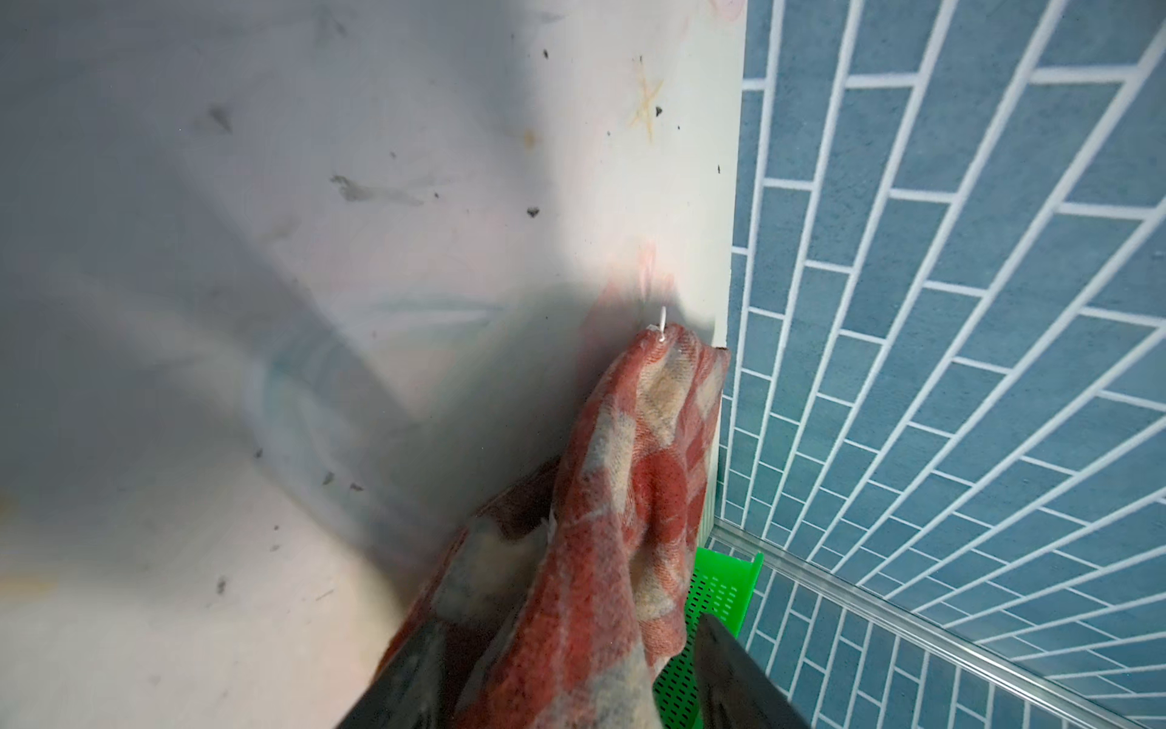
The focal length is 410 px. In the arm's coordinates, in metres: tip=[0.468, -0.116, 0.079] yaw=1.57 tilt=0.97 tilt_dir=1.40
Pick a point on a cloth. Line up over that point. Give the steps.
Cloth: at (556, 590)
Spot straight below the gripper: (546, 615)
Gap right in the image ≈ 0.007 m
Gap up in the image ≈ -0.002 m
Image right, in the arm's axes = (cos(yaw), sin(yaw)) = (cos(1.57), sin(1.57)) = (0.001, 1.000)
Image up, in the arm's axes = (-sin(yaw), cos(yaw)) = (-1.000, 0.001)
Move = gap right · image right + gap up · image up = 0.007 · (0.001, 1.000) + (-0.002) · (-1.000, 0.001) = (0.002, 0.007) m
New position = tip + move = (0.468, -0.116) + (0.002, 0.007) = (0.470, -0.109) m
Length of the move = √(0.002² + 0.007²) = 0.007 m
Lined up before the move (within 0.02 m)? 0.007 < 0.02, so yes
